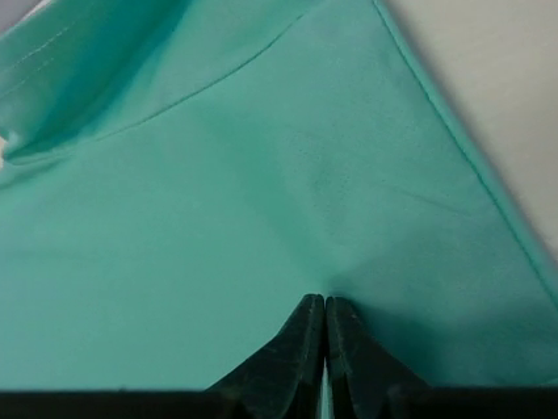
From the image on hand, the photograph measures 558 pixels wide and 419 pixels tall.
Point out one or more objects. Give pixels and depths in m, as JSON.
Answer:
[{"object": "mint cloth", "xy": [238, 172], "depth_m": 0.182}]

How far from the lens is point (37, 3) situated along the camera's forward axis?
29.1cm

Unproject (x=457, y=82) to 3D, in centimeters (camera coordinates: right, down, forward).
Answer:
(4.8, -3.4, 13.6)

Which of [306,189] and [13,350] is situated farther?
[13,350]

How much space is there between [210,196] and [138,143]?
0.044 m

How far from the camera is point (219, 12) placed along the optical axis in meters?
0.195

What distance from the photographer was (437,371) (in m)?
0.131

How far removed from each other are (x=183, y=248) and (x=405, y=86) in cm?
9.8

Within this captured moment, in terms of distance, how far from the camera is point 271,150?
173 mm

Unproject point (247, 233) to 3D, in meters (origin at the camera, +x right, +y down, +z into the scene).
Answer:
(-0.010, 0.008, 0.177)

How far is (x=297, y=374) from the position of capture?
87mm

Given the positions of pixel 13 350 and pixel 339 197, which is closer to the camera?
pixel 339 197

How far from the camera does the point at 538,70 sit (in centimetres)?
12.4

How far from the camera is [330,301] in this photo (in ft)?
0.448

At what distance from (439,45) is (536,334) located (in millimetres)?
81

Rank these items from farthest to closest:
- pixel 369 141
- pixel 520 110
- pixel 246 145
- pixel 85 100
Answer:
pixel 85 100
pixel 246 145
pixel 369 141
pixel 520 110

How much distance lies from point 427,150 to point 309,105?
0.143ft

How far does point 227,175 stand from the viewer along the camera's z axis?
18.5 centimetres
